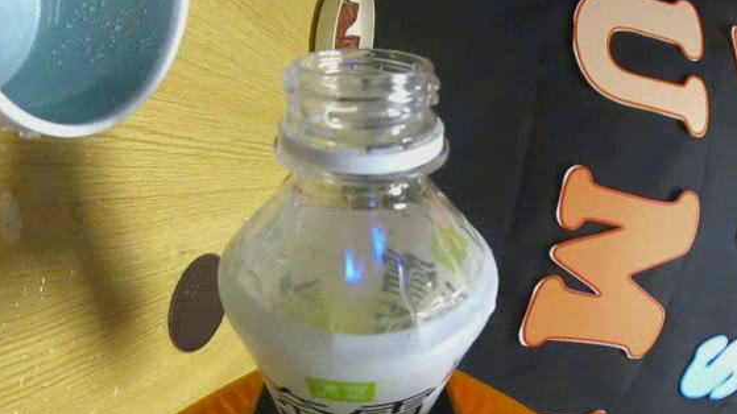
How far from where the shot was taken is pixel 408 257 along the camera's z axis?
0.08 metres

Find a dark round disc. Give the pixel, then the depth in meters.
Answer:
(190, 303), 0.380 meters

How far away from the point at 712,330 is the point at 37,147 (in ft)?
3.41

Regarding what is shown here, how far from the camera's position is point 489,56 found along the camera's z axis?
28.13 inches

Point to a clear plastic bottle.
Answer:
(357, 268)

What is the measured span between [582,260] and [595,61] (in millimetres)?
415

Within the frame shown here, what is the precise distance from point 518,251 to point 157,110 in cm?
60.5

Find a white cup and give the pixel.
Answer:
[57,11]

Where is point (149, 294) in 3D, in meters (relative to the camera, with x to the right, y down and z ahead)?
(-0.176, 0.083, 0.312)

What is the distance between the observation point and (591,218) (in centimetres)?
67.5

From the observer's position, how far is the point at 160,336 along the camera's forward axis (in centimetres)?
33.2

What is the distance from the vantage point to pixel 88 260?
23.9 cm

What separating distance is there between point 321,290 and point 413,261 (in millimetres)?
19

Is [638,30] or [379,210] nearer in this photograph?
[379,210]

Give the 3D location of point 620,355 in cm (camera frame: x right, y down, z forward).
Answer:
(46.9, 32.1, 66.4)

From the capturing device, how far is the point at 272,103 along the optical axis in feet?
1.55

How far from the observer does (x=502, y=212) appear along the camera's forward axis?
0.70 meters

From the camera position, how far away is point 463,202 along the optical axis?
71.7 cm

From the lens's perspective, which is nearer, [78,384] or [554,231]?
[78,384]

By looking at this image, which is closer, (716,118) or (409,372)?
(409,372)
